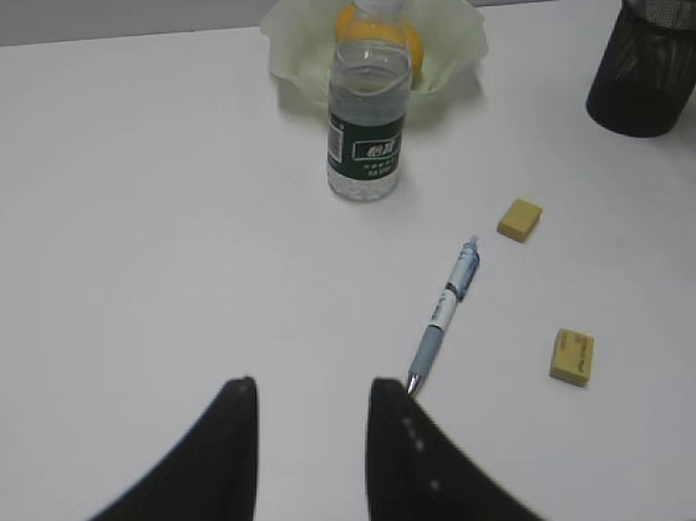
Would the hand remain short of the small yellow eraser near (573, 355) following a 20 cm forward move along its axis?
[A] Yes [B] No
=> A
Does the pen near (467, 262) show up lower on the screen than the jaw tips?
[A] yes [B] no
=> B
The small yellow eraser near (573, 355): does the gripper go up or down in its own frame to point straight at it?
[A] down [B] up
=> A
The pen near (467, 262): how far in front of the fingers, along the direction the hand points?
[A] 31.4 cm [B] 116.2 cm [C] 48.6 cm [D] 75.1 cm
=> A
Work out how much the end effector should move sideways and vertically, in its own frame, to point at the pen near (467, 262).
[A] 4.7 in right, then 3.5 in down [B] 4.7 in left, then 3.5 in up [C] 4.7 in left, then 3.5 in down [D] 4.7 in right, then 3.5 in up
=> A
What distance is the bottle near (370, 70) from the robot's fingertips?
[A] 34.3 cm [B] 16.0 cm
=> A
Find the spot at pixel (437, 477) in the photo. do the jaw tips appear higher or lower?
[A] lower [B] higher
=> B
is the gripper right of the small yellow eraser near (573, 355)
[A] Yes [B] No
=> B
